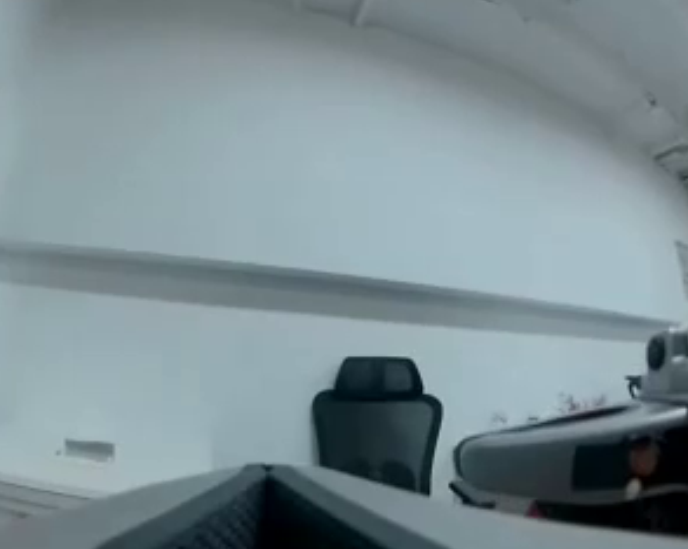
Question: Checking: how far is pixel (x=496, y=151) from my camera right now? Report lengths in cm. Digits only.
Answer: 200.6

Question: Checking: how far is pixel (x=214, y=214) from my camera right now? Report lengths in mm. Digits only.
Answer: 1313

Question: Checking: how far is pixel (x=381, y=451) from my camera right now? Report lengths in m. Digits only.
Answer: 1.303

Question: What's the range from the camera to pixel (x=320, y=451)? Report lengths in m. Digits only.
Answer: 1.290

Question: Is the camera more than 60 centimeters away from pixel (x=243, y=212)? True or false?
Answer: True.

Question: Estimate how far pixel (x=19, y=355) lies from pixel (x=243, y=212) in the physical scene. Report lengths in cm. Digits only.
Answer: 109.8

